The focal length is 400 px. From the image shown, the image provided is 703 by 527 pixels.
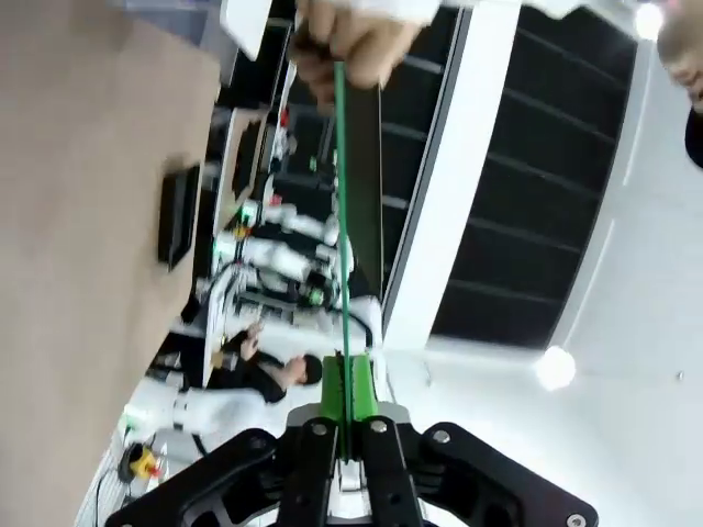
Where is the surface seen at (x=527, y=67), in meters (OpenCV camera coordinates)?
(2.178, -2.487, 4.128)

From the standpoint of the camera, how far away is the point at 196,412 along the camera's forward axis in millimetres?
890

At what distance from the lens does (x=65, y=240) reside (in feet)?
1.128

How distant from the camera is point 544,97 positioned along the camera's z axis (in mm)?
4290

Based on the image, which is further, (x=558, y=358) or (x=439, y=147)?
(x=439, y=147)

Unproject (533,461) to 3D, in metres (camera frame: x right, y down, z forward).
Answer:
(2.011, 2.118, 3.715)

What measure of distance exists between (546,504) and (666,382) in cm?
495.4

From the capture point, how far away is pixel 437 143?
170.22 inches

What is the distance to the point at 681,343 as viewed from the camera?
3.253m

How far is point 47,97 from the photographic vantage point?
9.86 inches

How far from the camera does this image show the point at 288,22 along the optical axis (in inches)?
144.59

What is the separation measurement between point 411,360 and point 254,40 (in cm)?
457.6

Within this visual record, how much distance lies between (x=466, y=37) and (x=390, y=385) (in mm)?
4109

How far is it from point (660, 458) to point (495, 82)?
4703 mm

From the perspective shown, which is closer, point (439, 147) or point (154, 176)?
point (154, 176)

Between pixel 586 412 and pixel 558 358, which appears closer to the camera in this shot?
pixel 558 358

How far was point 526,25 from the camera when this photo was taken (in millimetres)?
3885
